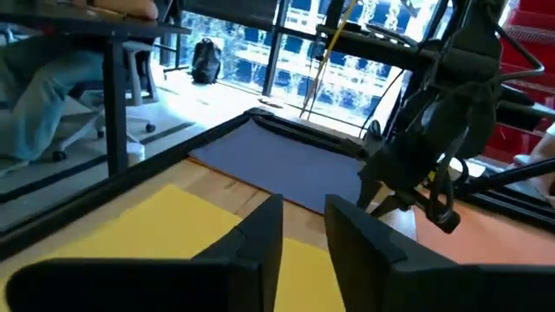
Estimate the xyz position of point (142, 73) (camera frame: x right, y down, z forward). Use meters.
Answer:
(-0.874, -0.546, 1.775)

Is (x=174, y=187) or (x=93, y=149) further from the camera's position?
(x=93, y=149)

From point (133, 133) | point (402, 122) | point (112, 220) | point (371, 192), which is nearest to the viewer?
point (112, 220)

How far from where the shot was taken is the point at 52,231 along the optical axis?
0.970 ft

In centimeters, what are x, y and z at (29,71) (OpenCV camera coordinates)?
(-134.9, -47.2, 149.9)

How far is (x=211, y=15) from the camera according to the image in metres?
3.404

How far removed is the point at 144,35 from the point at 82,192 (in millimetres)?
1163

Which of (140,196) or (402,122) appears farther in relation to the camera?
(402,122)

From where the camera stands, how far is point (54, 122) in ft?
4.939

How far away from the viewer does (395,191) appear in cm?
36.7

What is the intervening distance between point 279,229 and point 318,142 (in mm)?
582

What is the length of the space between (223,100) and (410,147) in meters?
3.146

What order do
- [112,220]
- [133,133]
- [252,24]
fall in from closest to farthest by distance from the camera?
[112,220]
[133,133]
[252,24]

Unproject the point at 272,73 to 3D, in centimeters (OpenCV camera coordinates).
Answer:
(-9.0, -106.8, 349.7)

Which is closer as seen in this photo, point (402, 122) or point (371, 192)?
point (371, 192)

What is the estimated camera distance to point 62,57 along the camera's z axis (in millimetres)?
1462

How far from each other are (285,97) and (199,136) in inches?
124.47

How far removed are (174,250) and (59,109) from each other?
1638 millimetres

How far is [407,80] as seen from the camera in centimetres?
87.3

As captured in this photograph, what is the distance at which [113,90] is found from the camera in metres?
1.213

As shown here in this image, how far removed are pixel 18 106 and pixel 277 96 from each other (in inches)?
103.52

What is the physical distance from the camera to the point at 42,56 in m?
1.500

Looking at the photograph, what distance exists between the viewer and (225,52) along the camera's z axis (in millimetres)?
3560
